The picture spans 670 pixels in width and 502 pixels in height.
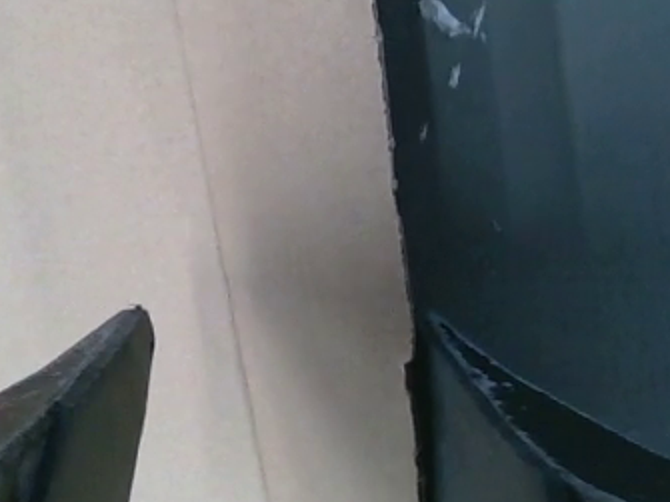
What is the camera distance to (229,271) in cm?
17.0

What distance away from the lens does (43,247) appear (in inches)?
8.23

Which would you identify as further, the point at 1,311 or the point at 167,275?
the point at 1,311

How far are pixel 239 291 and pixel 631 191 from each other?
82mm

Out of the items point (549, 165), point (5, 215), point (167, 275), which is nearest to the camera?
point (549, 165)

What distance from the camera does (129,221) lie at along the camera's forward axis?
185 millimetres

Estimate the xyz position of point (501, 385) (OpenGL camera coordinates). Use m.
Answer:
(0.022, -0.018, -0.107)

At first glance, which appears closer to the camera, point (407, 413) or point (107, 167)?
point (407, 413)

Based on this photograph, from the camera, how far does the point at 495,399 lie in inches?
4.00

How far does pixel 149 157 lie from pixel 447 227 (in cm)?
7.2

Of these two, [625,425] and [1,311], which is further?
[1,311]

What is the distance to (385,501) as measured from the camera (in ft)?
0.52

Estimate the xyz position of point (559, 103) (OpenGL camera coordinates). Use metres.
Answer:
(0.037, 0.025, -0.131)

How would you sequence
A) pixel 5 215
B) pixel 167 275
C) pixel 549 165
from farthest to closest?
pixel 5 215
pixel 167 275
pixel 549 165

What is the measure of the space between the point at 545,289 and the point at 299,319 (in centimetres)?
5.1

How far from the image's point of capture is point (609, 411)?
13.5 cm

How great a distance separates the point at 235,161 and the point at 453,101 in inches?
1.88

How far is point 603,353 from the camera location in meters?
0.13

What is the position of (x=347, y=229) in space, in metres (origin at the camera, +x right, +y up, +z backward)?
(0.002, 0.004, -0.152)

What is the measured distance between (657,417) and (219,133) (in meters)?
0.10

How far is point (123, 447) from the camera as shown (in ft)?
0.42

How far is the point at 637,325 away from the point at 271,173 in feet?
0.24

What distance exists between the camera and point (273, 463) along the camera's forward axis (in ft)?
0.57
